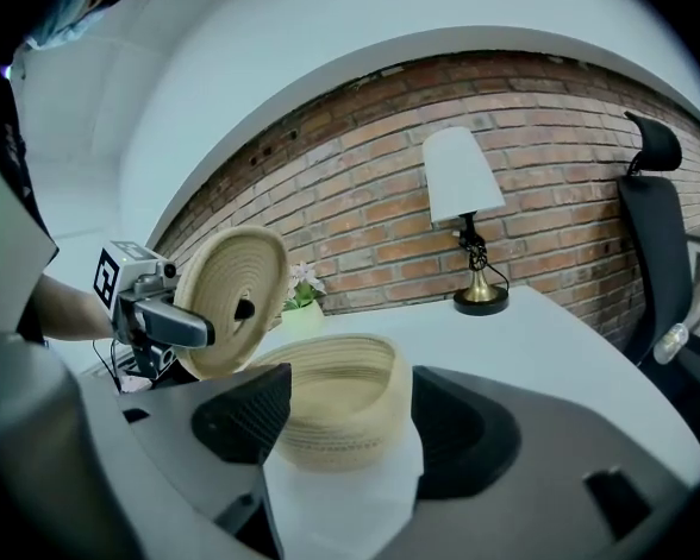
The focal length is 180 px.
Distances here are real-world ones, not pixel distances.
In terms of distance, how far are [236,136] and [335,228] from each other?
487mm

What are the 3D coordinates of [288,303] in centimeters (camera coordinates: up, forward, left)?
(-6.9, 50.5, 17.8)

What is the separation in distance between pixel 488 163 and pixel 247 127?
73.6 cm

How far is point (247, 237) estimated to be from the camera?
0.630 ft

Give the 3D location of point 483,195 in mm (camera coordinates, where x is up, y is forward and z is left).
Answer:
(155, 269, -245)

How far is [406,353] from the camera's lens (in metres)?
0.311

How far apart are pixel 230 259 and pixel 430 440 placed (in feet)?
0.784

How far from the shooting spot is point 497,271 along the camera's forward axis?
1.136 ft

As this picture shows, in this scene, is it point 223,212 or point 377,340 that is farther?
point 223,212

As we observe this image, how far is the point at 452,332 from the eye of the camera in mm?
322

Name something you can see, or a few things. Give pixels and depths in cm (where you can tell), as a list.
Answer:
- open beige woven round box (342, 379): 25.0 cm
- white table (558, 339)

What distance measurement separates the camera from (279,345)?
1.600 ft

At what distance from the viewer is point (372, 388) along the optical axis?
22.6cm

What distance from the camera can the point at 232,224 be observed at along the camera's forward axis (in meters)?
0.684

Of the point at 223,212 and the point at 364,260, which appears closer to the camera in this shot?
the point at 364,260

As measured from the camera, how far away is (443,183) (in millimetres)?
310

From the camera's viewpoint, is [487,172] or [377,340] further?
[487,172]

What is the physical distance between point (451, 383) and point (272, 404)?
8.2 centimetres
